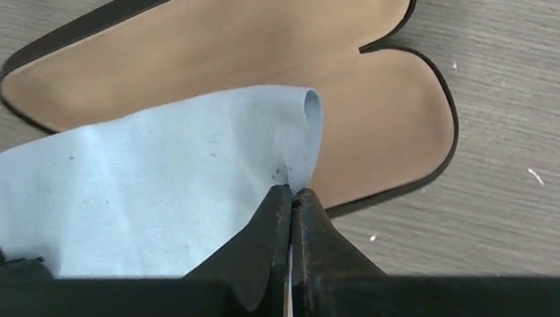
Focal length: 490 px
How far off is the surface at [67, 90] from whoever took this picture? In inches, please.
8.3 in
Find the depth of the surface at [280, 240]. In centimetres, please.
10.0 cm
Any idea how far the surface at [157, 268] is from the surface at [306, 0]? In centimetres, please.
11.8 cm
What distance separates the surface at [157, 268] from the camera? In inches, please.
7.2 in
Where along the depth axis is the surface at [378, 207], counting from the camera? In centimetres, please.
22.3 cm
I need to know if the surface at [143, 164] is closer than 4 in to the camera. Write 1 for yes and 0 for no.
0
